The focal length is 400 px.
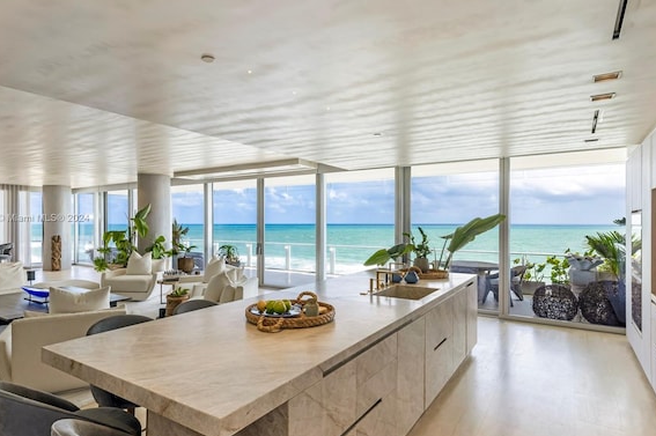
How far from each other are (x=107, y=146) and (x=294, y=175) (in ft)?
12.3

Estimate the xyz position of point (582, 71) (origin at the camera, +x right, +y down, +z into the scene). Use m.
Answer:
(1.60, -0.92, 2.56)

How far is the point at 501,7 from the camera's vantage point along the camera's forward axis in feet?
5.94

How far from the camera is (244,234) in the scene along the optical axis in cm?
2270

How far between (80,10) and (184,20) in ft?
1.49

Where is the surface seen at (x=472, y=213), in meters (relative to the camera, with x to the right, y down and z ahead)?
(4.98, -0.16, 13.90)

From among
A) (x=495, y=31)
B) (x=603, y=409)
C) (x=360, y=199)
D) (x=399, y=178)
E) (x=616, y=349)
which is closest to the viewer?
(x=495, y=31)

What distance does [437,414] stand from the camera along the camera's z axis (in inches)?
123

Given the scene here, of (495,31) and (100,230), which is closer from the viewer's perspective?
(495,31)

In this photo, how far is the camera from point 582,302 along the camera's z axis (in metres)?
5.66

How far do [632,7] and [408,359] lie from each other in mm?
2172

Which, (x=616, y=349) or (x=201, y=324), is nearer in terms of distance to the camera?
(x=201, y=324)

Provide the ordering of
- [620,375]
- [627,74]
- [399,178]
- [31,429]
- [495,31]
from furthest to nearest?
[399,178]
[620,375]
[627,74]
[495,31]
[31,429]

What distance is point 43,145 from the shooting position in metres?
5.35

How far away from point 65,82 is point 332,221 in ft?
65.0

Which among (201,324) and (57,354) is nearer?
(57,354)

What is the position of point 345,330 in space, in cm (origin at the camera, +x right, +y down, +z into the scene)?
(9, 61, 215)

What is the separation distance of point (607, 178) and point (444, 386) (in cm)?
446

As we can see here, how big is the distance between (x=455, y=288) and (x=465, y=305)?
53 centimetres

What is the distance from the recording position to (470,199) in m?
14.8

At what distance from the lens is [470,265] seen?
22.4ft

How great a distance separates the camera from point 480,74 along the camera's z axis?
2.62m

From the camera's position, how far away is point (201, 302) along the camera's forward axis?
294 cm
